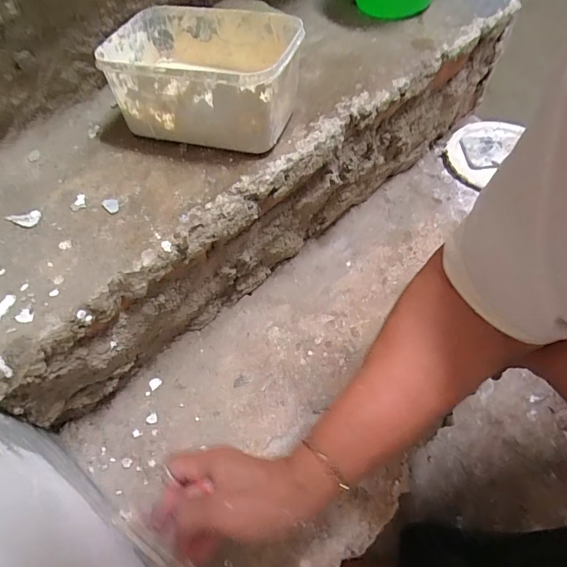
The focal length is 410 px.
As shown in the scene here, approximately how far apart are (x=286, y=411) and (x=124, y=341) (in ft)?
0.69

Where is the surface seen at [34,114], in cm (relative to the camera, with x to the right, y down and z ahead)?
(-28.7, -19.5, 46.9)

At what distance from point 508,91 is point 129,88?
58.79 inches

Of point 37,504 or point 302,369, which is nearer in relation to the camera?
point 37,504

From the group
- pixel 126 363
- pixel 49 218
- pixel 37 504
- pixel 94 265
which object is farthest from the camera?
pixel 126 363

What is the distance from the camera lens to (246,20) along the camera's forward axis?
45.4 cm

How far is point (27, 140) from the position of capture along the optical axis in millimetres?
461

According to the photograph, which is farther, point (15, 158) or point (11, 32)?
point (15, 158)

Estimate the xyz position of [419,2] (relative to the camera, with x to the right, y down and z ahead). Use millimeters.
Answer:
(196, -405, 619)

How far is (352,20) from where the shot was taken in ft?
2.05

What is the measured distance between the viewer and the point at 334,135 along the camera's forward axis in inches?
19.05

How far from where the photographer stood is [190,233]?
401 mm

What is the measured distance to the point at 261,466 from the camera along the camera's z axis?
304mm

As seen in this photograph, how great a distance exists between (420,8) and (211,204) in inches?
18.61

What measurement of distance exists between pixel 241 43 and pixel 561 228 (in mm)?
399

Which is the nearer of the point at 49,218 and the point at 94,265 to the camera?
the point at 94,265

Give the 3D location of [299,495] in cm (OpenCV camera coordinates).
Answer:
(1.1, 15.4, 29.4)

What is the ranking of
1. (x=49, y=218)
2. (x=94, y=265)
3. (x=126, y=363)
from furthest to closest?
(x=126, y=363) → (x=49, y=218) → (x=94, y=265)

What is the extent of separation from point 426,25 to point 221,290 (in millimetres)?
483

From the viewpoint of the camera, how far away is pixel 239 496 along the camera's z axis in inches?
11.43

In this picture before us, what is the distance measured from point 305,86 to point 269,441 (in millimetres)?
441

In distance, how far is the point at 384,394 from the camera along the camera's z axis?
309 mm

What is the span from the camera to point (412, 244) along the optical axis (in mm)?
643
